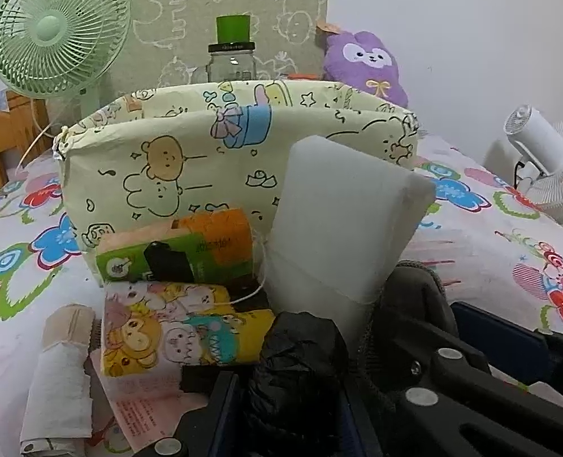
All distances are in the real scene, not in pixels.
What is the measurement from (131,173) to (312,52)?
1.857 ft

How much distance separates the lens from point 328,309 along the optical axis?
0.129 meters

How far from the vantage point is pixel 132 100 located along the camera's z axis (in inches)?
10.50

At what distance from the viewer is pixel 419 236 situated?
0.248 m

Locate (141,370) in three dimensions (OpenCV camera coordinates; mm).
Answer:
(-49, 48, 107)

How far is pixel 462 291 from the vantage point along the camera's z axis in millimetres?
194

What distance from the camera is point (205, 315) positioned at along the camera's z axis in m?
0.133

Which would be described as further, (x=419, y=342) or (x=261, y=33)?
(x=261, y=33)

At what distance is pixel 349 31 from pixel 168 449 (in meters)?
0.710

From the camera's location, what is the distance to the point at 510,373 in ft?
0.328

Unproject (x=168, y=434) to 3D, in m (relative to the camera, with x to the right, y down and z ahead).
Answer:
(-0.043, 0.075, 0.109)

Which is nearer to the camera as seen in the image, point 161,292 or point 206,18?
point 161,292

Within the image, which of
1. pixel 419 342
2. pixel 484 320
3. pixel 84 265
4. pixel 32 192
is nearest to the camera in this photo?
pixel 419 342

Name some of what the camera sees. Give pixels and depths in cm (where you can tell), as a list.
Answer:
- crumpled black bag [280,440]: 8.5 cm
- yellow cartoon box [189,163]: 16.5 cm
- pink leaflet [144,412]: 11.5 cm
- glass jar [232,64]

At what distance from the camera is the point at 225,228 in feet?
0.491

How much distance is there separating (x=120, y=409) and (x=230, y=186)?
0.383ft

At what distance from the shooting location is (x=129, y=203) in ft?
0.549

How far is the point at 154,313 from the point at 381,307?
0.287ft
